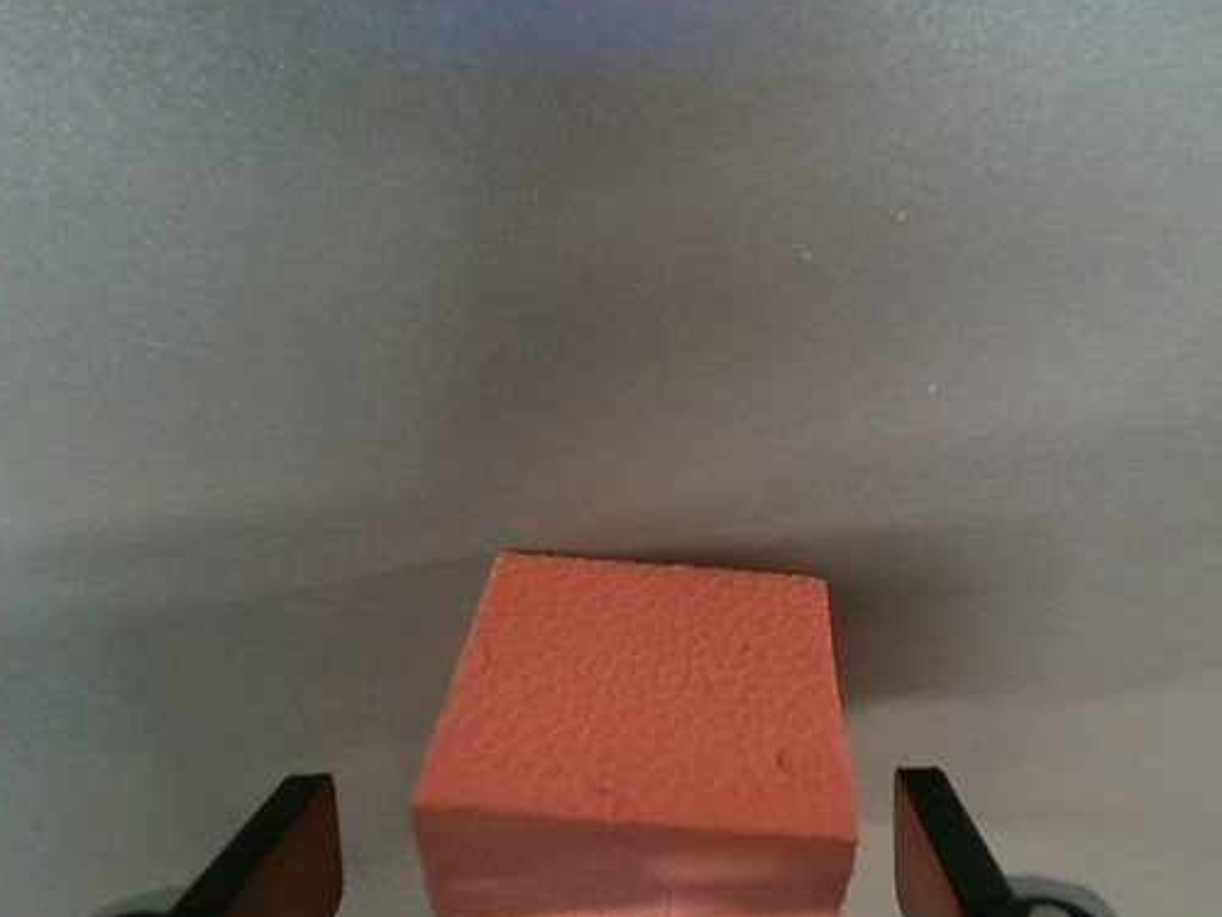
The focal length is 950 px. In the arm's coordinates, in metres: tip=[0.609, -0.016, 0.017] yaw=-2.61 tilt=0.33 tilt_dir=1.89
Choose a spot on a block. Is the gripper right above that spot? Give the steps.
Block: at (634, 793)
Where the gripper would land: (618, 788)
Offset right in the picture: about 0.007 m
Offset up in the picture: about 0.030 m
Picture right, in the arm's axes = (cos(yaw), sin(yaw)) = (cos(-2.61), sin(-2.61)) = (-0.862, -0.507)
Picture up, in the arm's axes = (-sin(yaw), cos(yaw)) = (0.507, -0.862)
Move = offset right * picture right + offset up * picture up = 0.007 * (-0.862, -0.507) + 0.030 * (0.507, -0.862) = (0.009, -0.029) m
Target = tip + move = (0.609, -0.016) + (0.009, -0.029) = (0.618, -0.045) m
Length of the move = sqrt(0.009^2 + (-0.029)^2) = 0.030 m
Lined up (within 0.02 m)? 0.030 >= 0.02, so no
